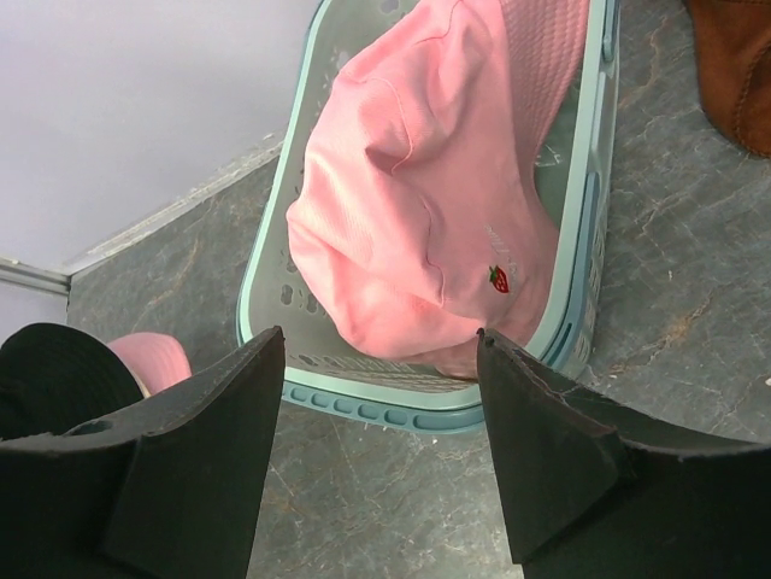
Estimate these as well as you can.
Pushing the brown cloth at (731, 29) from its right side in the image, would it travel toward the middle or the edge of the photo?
the middle
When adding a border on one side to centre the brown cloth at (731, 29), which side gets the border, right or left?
right
